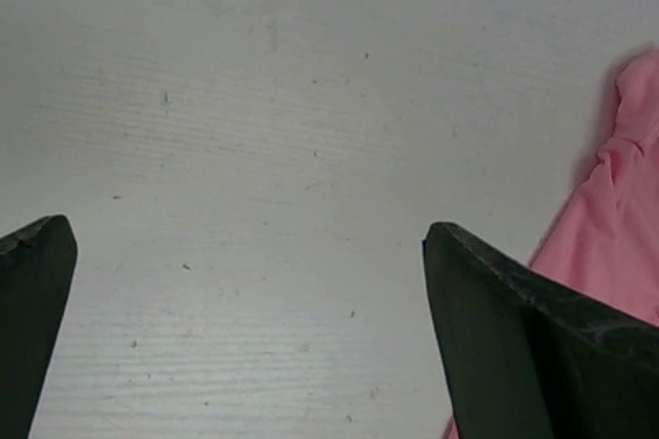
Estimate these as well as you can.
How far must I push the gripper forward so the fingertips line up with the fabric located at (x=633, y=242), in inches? 5.6 in.
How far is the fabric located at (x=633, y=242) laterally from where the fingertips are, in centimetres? 24.1 cm right.
